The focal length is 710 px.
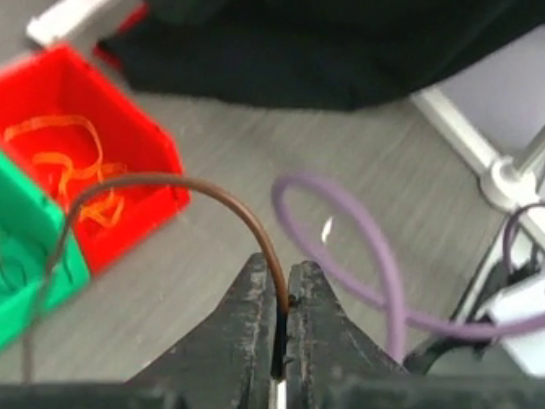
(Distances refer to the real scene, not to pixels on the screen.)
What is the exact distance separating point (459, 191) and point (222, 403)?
771mm

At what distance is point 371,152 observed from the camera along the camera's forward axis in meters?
0.799

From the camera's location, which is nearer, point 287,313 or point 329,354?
point 329,354

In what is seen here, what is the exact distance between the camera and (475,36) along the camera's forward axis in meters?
0.708

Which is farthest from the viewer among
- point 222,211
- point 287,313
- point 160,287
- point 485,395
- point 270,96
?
point 270,96

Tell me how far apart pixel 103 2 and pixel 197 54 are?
0.410ft

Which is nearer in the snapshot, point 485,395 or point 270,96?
point 485,395

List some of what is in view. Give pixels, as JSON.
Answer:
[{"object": "thin brown cable", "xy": [160, 183]}]

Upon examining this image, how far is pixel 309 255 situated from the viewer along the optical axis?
2.274ft

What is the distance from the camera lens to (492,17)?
2.215 ft

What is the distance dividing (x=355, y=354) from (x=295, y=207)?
0.629 meters

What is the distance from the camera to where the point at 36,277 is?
0.585m

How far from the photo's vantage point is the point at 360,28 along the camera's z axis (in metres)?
0.728

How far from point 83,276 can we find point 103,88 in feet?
0.560

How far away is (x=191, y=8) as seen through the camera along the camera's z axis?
57.2 centimetres

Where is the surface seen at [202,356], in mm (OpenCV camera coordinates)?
(-9, 19, 91)

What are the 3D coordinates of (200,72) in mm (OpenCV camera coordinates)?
(-75, -140, 747)

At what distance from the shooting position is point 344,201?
0.733 metres
